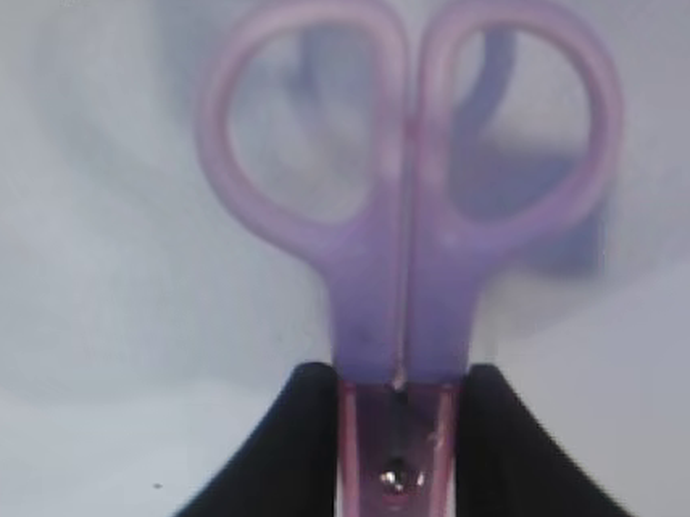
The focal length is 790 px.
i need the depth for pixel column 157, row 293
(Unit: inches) Estimated at 5in.
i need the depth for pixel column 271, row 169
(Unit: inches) Estimated at 5in.
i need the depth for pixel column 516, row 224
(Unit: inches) Estimated at 5in.
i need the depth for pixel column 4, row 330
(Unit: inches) Estimated at 5in.
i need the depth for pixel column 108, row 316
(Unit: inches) Estimated at 5in.
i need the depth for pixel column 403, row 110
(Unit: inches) Estimated at 5in.
